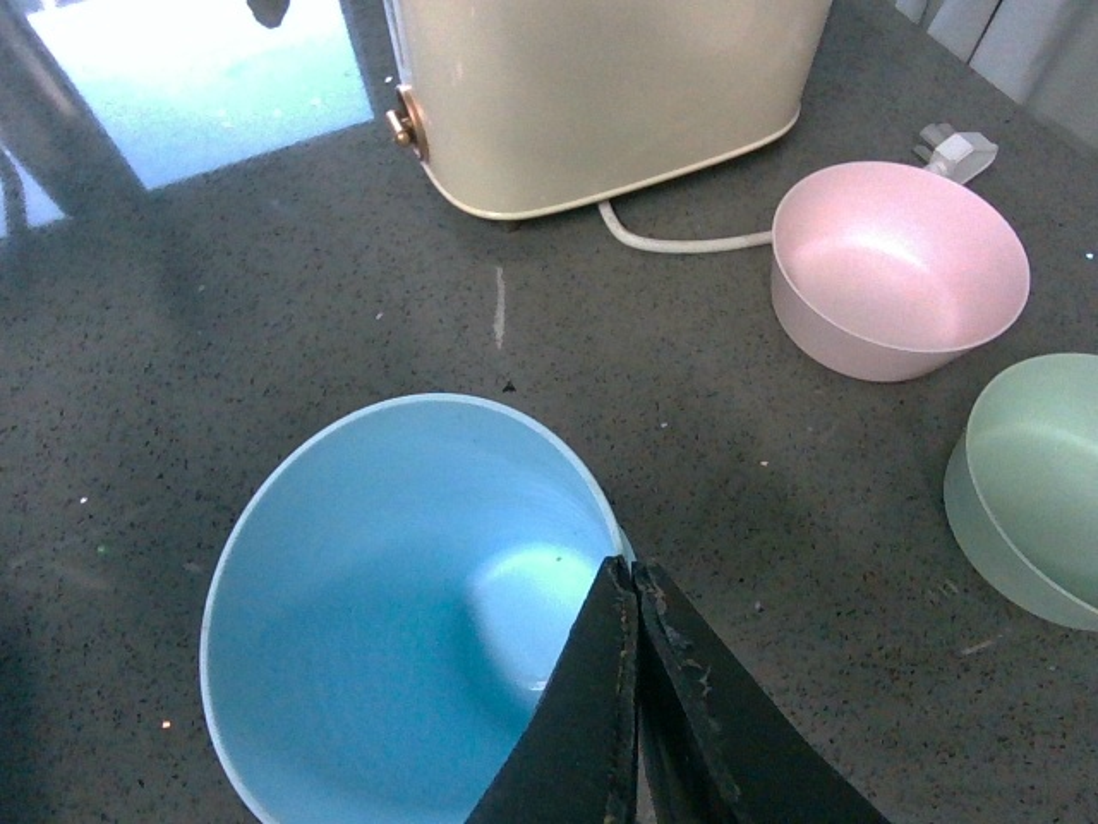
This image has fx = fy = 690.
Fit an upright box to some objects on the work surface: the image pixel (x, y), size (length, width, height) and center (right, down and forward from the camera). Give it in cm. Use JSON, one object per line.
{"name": "pink cup", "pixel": [882, 272], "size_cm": [11.8, 11.4, 4.6], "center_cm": [16.7, -6.5, 34.4]}

